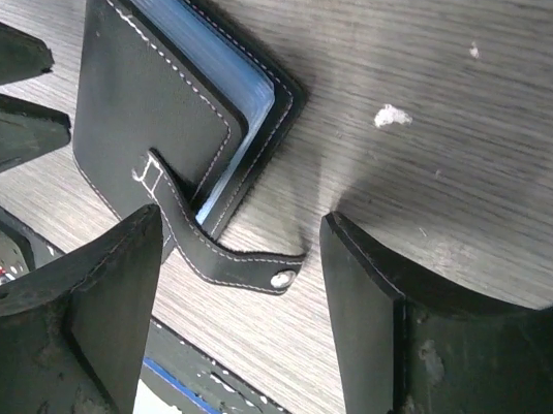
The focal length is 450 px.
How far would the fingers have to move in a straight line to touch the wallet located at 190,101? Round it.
Around 4 centimeters.
